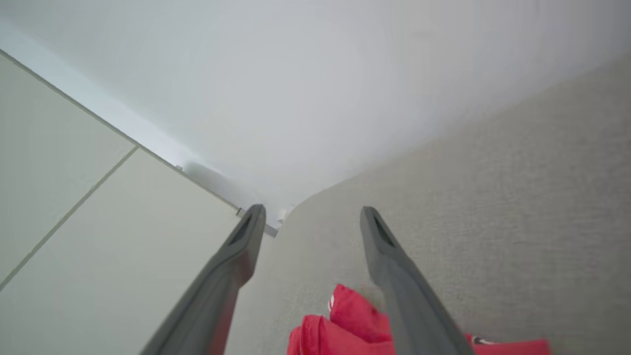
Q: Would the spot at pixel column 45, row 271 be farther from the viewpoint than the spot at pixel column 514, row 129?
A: yes
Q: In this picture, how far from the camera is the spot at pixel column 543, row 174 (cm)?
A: 20.5 centimetres
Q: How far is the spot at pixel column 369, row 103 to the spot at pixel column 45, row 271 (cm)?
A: 102.6 centimetres
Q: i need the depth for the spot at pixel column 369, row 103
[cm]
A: 62.8 centimetres
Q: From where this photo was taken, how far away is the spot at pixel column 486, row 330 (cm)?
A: 17.8 centimetres
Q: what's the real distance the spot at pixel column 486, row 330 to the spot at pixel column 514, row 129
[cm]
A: 22.2 centimetres
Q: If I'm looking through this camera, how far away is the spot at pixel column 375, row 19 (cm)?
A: 47.9 centimetres
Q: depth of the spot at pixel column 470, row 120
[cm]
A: 55.9 centimetres
